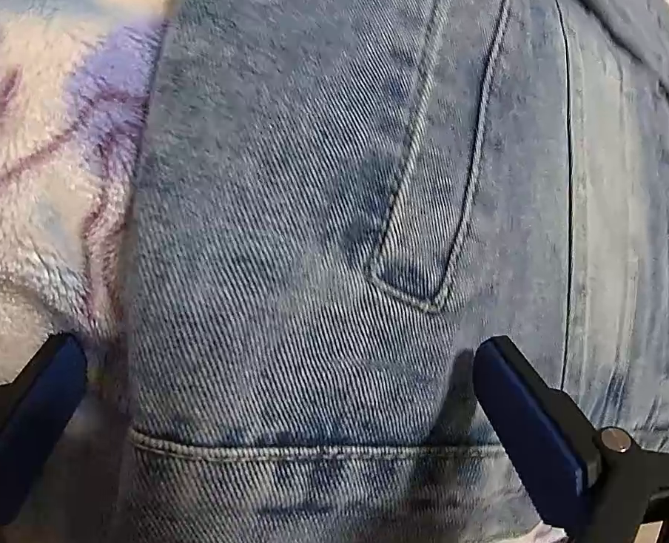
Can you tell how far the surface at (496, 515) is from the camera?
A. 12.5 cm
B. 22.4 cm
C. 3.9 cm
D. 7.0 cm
A. 12.5 cm

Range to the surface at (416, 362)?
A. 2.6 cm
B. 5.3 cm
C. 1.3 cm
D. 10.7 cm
D. 10.7 cm

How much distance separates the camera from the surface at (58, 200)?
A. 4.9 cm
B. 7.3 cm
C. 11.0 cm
B. 7.3 cm

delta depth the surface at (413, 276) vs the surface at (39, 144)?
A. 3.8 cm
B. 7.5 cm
A. 3.8 cm

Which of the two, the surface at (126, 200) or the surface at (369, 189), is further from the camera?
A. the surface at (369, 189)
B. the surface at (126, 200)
A. the surface at (369, 189)

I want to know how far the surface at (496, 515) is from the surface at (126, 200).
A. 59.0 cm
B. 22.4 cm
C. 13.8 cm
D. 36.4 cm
C. 13.8 cm

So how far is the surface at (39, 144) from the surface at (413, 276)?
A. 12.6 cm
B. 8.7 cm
B. 8.7 cm

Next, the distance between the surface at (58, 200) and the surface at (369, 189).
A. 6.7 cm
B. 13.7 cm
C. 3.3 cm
A. 6.7 cm

